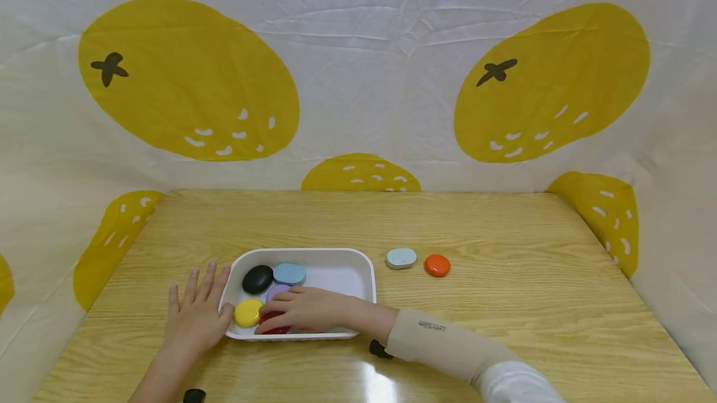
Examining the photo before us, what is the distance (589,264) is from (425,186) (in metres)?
0.388

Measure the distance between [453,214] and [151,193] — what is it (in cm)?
69.6

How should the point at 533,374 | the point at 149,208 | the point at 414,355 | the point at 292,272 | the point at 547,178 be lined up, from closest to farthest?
1. the point at 533,374
2. the point at 414,355
3. the point at 292,272
4. the point at 149,208
5. the point at 547,178

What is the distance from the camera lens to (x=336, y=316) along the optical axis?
0.435m

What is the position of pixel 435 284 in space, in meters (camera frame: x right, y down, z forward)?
(0.149, 0.179, 0.564)

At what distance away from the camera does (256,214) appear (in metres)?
0.667

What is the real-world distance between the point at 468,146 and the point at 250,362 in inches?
23.24

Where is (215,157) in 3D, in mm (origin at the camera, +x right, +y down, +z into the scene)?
(-310, -106, 626)

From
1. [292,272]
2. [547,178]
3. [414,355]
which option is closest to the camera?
[414,355]

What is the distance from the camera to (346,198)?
0.718 metres

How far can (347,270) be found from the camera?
1.839ft

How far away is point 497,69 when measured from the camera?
1.537 ft

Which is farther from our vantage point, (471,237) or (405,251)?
(471,237)

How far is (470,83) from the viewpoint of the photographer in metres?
0.494

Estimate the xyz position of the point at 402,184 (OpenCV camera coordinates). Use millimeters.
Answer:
(109, -47, 713)

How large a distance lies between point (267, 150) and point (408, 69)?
33.3 cm

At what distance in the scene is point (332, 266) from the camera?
1.833 feet

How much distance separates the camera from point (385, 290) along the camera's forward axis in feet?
1.792

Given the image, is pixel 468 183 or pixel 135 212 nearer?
pixel 135 212

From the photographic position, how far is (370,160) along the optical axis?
646 millimetres

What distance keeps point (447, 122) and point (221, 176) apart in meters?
0.519

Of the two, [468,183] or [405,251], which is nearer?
[405,251]

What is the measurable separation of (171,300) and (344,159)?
1.380ft
